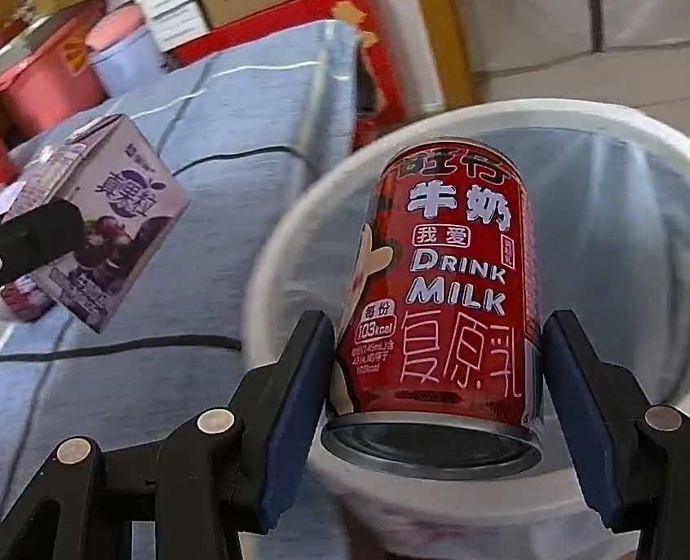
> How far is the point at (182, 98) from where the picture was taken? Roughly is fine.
50 centimeters
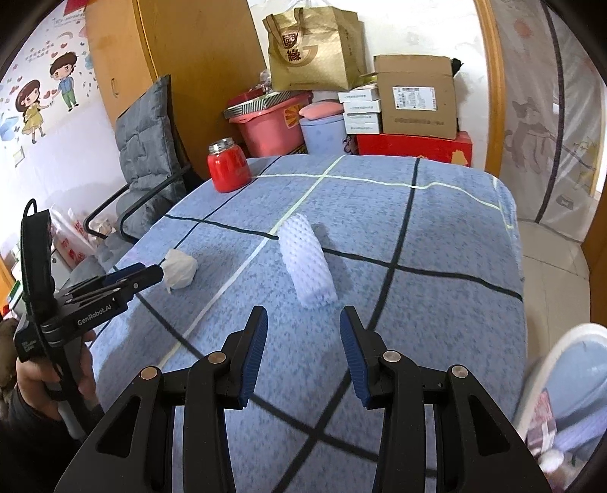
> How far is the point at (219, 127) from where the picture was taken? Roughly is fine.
76 centimeters
